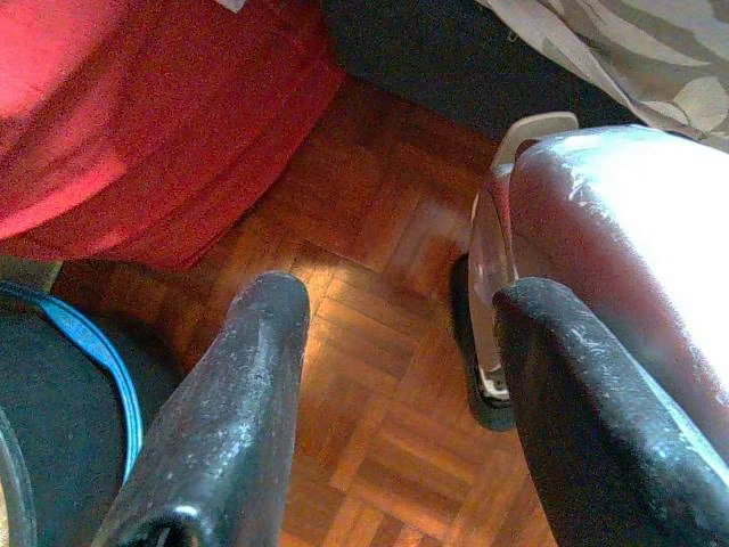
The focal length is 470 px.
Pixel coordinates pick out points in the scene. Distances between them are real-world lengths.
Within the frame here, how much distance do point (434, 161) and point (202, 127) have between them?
27.5 centimetres

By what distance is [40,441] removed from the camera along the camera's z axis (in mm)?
300

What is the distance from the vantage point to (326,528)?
1.839ft

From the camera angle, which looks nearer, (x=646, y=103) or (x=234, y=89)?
(x=646, y=103)

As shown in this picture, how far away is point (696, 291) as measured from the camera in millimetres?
87

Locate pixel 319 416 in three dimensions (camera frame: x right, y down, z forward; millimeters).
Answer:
(-59, 176, 561)

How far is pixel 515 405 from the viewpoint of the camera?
90 mm

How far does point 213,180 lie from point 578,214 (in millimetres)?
377

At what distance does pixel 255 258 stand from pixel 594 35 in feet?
1.371

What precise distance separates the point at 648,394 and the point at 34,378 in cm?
38.7

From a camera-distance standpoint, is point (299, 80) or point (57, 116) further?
point (299, 80)

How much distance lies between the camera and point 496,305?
0.098 metres

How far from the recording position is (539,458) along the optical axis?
0.079 m

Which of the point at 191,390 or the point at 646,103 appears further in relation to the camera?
the point at 646,103

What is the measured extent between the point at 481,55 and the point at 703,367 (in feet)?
1.031

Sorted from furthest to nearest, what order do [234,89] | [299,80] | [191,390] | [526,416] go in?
1. [299,80]
2. [234,89]
3. [526,416]
4. [191,390]

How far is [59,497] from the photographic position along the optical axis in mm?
305

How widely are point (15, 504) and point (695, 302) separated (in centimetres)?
36.3

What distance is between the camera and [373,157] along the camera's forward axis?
550mm

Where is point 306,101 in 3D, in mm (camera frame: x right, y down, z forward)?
(-65, -180, 488)

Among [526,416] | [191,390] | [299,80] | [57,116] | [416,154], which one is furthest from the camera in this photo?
[416,154]

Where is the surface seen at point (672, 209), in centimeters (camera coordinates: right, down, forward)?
(6.7, -1.4, 10.2)

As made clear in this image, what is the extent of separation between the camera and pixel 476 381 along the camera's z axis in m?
0.519
